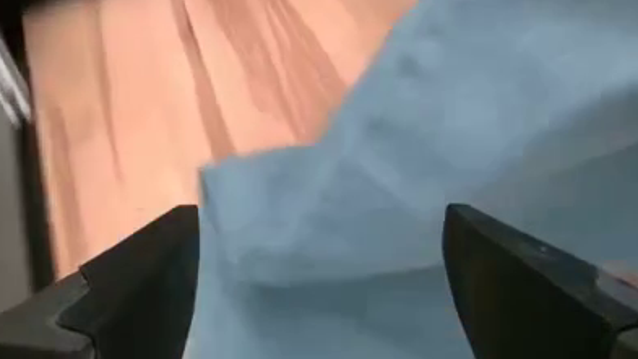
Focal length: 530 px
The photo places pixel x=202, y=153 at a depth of 13.9 inches.
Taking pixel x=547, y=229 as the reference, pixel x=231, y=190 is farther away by 1.7 inches.
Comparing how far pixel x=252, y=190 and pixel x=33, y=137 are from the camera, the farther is pixel x=33, y=137.
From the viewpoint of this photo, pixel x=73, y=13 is 16.9 inches away.
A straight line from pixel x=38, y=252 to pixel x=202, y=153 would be 5.2 inches long.
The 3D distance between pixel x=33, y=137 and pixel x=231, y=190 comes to 7.2 inches.
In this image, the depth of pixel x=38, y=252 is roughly 13.7 inches.
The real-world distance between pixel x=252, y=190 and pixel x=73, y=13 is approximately 10.0 inches.
